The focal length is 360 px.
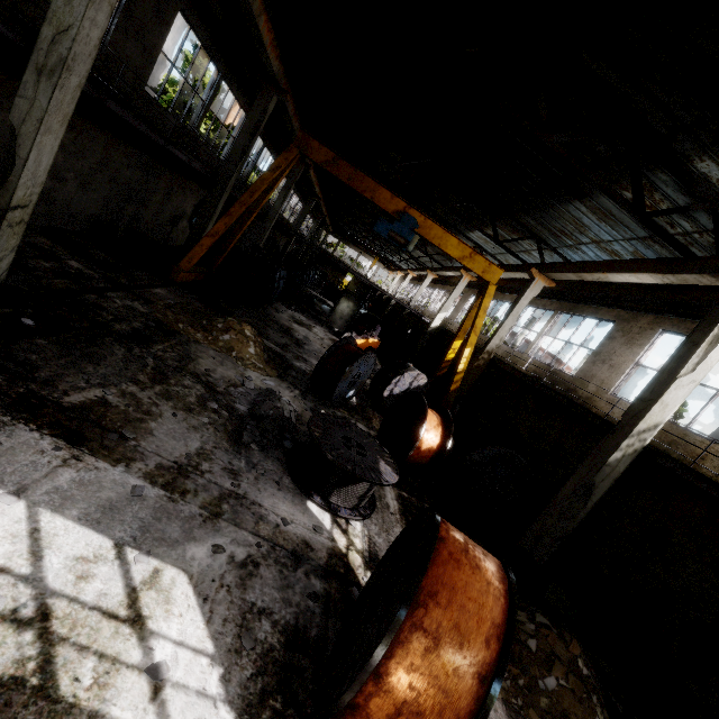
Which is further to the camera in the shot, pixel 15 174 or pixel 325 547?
pixel 15 174

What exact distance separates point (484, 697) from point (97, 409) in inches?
228

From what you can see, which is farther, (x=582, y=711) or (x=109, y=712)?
(x=582, y=711)

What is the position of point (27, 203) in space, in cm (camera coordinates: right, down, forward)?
(-575, -269, 623)

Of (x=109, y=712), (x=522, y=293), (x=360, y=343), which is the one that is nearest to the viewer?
(x=109, y=712)

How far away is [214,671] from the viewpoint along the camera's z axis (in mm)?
3277

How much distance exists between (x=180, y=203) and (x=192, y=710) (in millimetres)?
18944

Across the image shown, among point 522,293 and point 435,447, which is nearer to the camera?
point 435,447

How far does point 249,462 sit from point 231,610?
266cm

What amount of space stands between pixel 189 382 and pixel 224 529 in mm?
3740

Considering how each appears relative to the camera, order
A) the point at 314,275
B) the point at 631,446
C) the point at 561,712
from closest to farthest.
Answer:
the point at 561,712, the point at 631,446, the point at 314,275

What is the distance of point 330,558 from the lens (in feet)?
17.5

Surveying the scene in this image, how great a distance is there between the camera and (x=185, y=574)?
3910 mm

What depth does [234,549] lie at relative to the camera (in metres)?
4.54

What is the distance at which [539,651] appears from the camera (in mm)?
5496

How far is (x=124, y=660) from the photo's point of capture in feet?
9.80

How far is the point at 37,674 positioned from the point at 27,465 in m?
2.19

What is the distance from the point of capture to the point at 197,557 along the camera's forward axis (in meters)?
4.16

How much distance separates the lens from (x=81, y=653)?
9.43ft

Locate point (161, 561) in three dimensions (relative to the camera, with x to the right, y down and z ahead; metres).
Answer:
(-2.14, 2.18, 3.89)

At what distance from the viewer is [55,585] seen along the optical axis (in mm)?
3168

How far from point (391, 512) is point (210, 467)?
3836mm

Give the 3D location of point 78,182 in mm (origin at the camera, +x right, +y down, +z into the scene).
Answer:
(-8580, -5395, 10961)
